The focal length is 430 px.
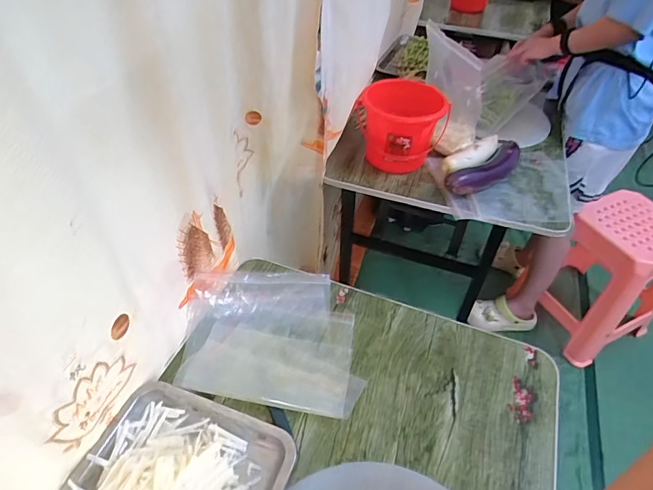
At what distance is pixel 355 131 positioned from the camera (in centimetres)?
116.3

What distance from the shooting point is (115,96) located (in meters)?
0.45

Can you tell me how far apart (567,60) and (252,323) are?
1268 mm

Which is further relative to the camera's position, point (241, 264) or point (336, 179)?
point (336, 179)

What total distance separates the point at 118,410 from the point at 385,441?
1.258 ft

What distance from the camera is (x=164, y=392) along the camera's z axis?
655 millimetres

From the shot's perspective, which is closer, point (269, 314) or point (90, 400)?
point (90, 400)

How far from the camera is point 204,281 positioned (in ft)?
2.41

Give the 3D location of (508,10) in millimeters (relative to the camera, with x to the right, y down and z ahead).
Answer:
(821, -1055, 1948)

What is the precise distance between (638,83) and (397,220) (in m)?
0.94

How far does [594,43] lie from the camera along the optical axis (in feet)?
3.72

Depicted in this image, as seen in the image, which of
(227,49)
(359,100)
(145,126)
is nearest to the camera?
(145,126)

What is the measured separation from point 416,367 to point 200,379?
34.5 centimetres

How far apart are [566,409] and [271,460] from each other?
47.24 inches

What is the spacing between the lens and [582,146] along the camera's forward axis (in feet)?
3.90

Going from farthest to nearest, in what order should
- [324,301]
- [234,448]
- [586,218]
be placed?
[586,218]
[324,301]
[234,448]

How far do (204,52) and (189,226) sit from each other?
25.9 cm

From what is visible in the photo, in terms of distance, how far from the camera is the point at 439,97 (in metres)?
1.04

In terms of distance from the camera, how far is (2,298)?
38.2 cm

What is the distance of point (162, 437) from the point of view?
0.61 metres

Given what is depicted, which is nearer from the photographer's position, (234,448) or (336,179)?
(234,448)

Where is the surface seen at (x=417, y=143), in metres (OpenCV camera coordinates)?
(0.213, -0.236, 1.008)

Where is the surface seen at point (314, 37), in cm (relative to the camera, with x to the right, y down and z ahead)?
(-2.2, -38.5, 80.1)
